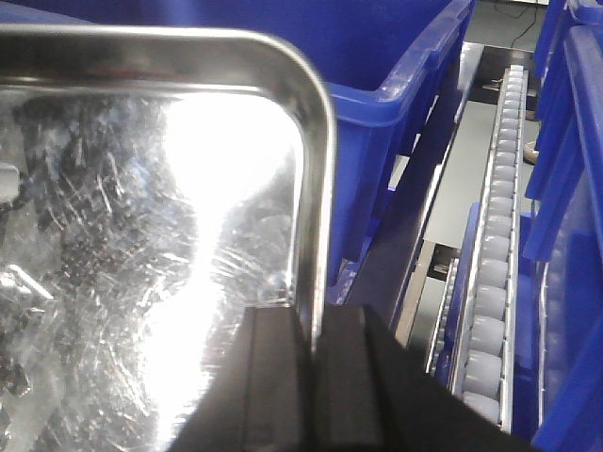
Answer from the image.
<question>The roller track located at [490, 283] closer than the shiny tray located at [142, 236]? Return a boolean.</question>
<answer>False</answer>
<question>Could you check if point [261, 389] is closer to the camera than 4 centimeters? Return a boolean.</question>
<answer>False</answer>
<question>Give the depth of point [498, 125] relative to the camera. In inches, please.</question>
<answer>28.0 inches</answer>
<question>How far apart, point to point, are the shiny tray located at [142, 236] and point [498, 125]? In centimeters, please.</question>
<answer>66.6 centimeters</answer>
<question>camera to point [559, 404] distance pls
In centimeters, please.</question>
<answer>22.8 centimeters</answer>
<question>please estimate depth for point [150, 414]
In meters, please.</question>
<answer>0.155 meters</answer>
